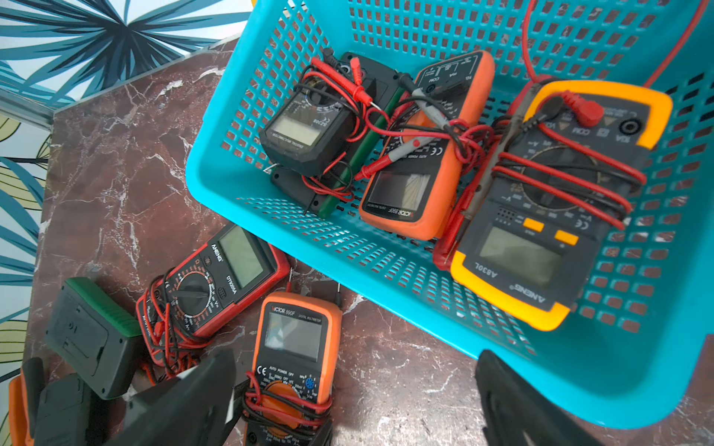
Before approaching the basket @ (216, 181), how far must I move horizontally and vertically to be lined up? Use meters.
That's 0.126 m left and 0.013 m up.

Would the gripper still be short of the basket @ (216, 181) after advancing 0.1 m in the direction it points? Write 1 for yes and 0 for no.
1

